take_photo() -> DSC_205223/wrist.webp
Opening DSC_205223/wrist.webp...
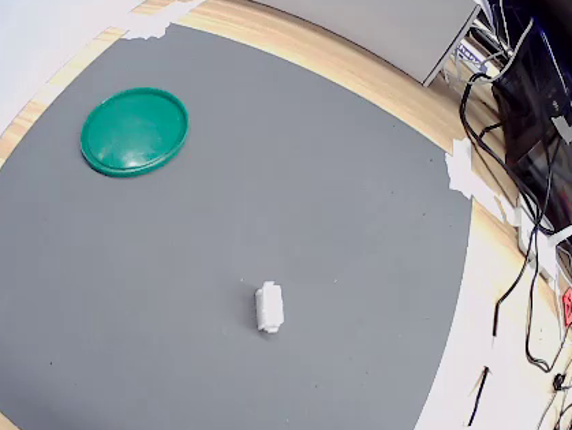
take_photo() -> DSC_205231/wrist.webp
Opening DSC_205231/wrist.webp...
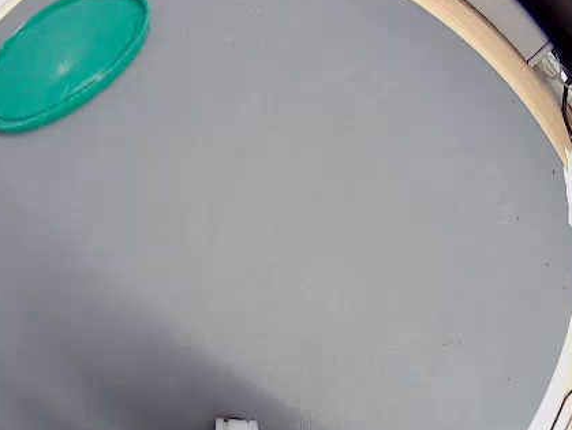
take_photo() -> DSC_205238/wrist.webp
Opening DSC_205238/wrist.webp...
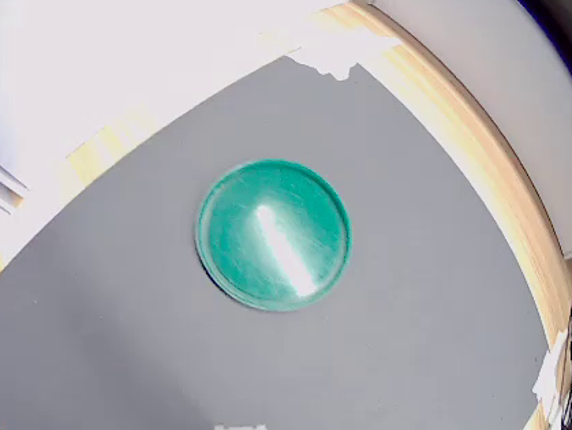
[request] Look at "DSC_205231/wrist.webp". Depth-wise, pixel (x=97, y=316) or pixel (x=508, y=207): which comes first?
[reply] Pixel (x=97, y=316) sits closer.
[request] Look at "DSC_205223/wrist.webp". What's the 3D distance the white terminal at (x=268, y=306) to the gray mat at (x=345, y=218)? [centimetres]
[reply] About 9.5 cm.
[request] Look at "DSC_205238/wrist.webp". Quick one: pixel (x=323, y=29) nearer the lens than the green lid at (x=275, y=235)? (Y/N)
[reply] N
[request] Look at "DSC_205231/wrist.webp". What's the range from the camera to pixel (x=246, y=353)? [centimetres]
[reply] Estimated at 10.2 cm.
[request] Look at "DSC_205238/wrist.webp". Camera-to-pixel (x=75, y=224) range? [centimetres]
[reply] Pixel (x=75, y=224) sits about 20.7 cm away.
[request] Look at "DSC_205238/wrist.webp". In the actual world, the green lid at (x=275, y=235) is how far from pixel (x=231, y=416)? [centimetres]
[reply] Straight line: 10.5 cm.
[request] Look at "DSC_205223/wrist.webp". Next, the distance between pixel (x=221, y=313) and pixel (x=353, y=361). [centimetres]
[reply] Roughly 9.4 cm.
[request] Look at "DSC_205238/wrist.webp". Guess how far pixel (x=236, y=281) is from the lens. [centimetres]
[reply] Depth: 20.7 cm.
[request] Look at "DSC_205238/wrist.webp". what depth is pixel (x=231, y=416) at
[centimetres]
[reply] Roughly 18.6 cm.
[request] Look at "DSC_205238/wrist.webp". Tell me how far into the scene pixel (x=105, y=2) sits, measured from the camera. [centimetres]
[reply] About 13.5 cm from the camera.
